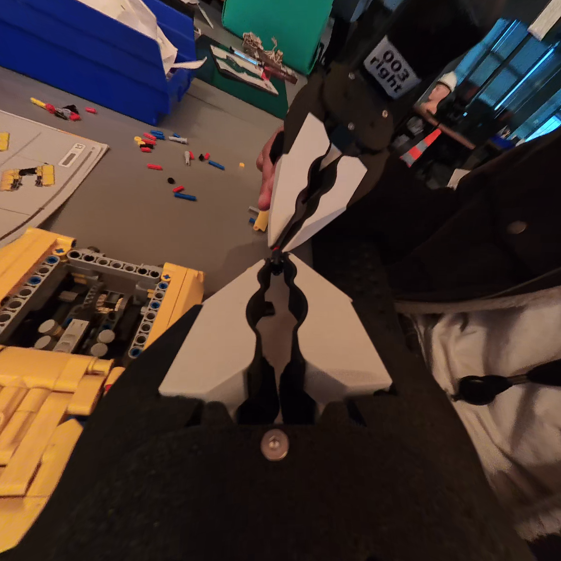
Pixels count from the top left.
Say whether the half-built yellow car @ (75, 319) sits closer to the lens than the open instruction booklet @ (45, 169) does.
Yes
If you measured from the camera, would the grey table @ (127, 212) or point (535, 132) be closer?
grey table @ (127, 212)
Between point (183, 376) and point (280, 87), which is further from where the shot was taken?
point (280, 87)
How far apart are the half-built yellow car @ (75, 319) and the grey table @ (127, 212) in real space, point to point? Give it in cm. Leave out the unit.
15.1
Estimate the camera's range to point (204, 404). Give it in cm. Leave out the unit.
6.2
